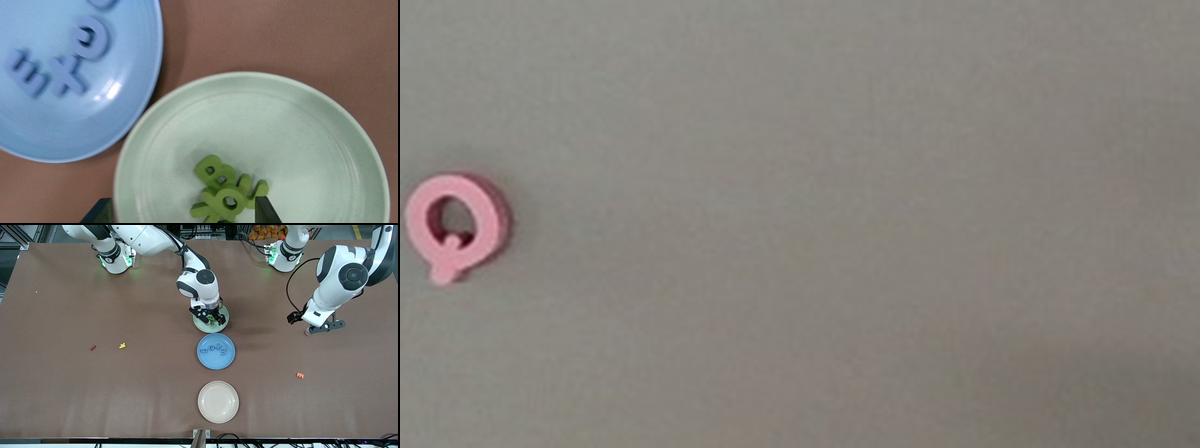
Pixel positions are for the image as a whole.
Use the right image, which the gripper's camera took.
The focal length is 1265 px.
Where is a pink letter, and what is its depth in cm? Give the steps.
Pixel: (454, 222)
Opposite edges: (416, 243), (506, 198)
Apparent span = √((506 − 416)² + (243 − 198)²) = 101 px
Physical span ≈ 3.5 cm
Distance = focal length × physical span / apparent span = 1265 × 3.5 / 101 = 43.8 cm
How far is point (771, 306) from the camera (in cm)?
42.2
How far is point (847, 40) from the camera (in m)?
0.400
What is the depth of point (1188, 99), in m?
0.392
